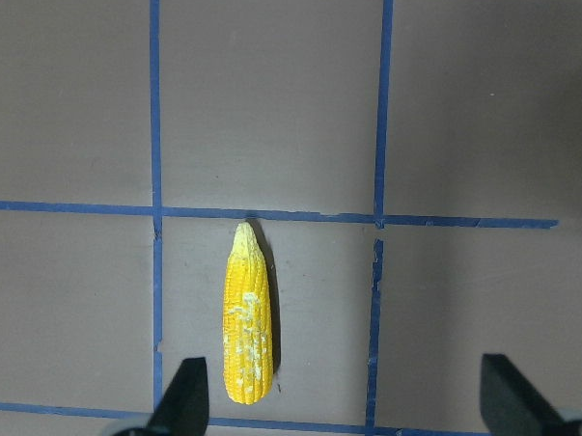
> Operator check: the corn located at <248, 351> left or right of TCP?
left
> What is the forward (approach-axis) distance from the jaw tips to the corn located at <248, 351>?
0.288 meters
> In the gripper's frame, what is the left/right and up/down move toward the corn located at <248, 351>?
left by 0.072 meters, down by 0.124 meters
